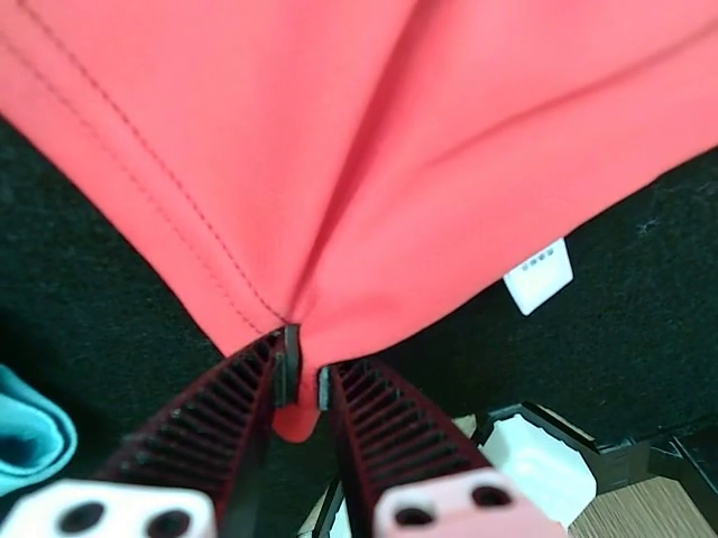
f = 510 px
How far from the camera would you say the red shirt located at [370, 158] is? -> It's about 12.1 centimetres away.
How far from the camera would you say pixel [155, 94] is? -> It's about 10.7 centimetres away.
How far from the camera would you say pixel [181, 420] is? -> It's about 9.1 centimetres away.
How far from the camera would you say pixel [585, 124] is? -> It's about 12.3 centimetres away.
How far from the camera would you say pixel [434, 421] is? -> It's about 9.3 centimetres away.
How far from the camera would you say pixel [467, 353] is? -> It's about 17.5 centimetres away.
